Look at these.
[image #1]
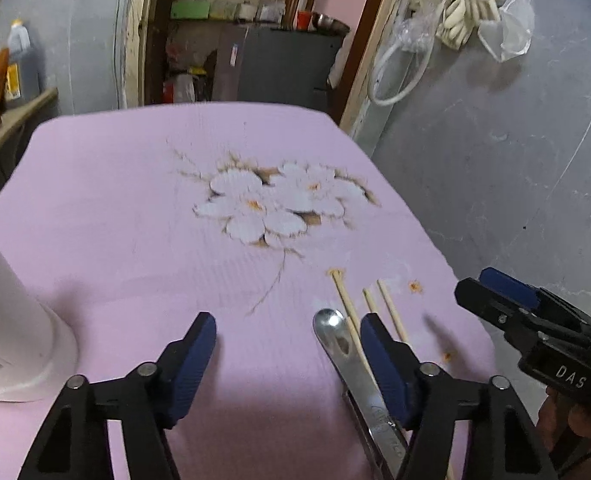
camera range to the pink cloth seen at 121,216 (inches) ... 7.2
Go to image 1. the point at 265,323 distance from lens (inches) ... 6.0
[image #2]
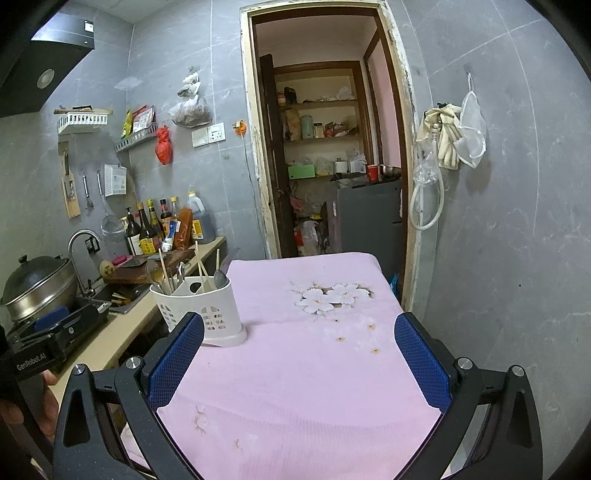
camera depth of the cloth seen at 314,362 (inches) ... 13.8
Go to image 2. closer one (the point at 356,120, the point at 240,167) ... point at 240,167
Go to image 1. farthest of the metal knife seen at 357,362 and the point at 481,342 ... point at 481,342
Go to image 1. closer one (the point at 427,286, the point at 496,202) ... point at 427,286
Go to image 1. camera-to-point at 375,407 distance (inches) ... 5.0
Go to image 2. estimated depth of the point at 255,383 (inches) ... 12.4
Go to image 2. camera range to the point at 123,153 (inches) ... 35.6
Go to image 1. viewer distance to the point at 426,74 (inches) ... 25.0
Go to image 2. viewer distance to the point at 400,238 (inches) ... 56.1
